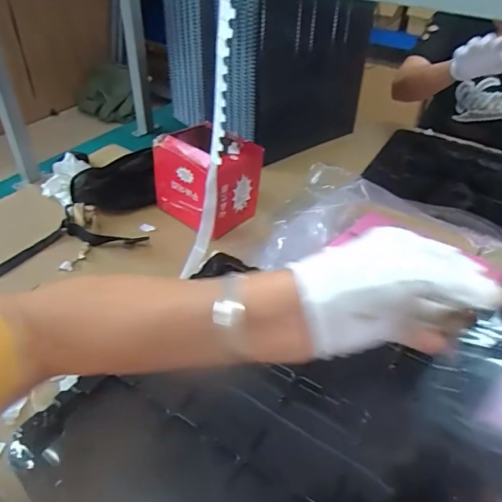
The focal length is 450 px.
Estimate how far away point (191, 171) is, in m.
0.75
